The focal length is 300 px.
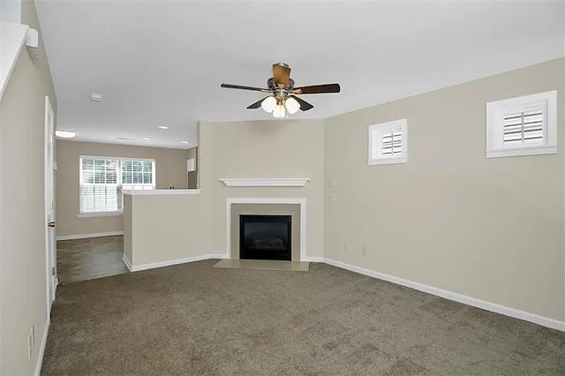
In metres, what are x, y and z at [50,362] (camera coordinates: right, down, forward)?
(-1.67, 1.26, 2.19)

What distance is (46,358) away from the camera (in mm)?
2225

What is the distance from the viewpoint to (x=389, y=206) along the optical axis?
4.08 m

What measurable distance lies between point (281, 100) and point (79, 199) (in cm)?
691

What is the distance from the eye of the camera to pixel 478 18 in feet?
6.83

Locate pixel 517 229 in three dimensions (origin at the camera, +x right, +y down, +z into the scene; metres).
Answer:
(2.28, 0.40, 2.94)

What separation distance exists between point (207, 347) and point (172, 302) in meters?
1.10

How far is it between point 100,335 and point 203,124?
11.7 ft

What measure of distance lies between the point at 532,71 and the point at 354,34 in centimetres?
186

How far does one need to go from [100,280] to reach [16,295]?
115 inches

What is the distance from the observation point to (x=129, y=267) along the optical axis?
15.3 feet

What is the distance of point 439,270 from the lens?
140 inches

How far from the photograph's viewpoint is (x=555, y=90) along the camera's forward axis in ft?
8.81

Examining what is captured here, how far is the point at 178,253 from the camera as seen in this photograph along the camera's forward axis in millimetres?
5012

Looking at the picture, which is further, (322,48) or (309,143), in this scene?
(309,143)

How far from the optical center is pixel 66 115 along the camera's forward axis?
4.86m

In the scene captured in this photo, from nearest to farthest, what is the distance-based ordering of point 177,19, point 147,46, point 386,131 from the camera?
point 177,19, point 147,46, point 386,131

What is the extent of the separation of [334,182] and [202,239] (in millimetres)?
2453

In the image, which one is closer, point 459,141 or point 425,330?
point 425,330

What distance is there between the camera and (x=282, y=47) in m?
2.50

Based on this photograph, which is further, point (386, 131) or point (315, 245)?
point (315, 245)

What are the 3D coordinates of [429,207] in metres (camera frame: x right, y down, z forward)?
(1.76, 0.24, 3.65)

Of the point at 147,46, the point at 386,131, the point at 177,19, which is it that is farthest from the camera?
the point at 386,131
